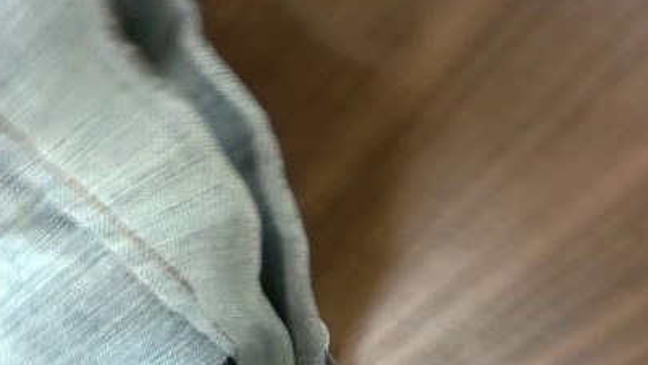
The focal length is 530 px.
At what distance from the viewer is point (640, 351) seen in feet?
0.282

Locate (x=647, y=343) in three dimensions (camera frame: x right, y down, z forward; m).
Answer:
(0.051, 0.025, 0.085)

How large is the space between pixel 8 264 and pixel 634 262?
97 millimetres

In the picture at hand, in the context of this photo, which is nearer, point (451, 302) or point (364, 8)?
point (364, 8)

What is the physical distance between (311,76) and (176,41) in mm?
17

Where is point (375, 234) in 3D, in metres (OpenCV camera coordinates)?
(0.007, 0.008, 0.078)

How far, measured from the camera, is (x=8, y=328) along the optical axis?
3.53 inches

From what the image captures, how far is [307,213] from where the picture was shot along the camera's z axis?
7.5 centimetres

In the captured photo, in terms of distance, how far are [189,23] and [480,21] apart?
0.034m

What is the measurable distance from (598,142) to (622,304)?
0.093 ft

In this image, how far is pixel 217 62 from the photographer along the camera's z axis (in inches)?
2.55

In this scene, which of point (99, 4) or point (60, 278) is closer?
point (99, 4)

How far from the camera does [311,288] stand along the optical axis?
3.08 inches

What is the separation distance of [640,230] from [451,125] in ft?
0.103

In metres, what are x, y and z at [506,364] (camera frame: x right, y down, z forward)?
(0.030, 0.030, 0.089)

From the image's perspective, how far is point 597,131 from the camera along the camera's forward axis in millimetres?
69

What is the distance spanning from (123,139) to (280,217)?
2.4cm

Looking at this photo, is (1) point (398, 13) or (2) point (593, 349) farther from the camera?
(2) point (593, 349)

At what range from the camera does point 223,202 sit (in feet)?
0.235

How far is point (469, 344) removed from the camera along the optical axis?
0.087 m

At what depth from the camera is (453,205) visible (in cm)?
7.5
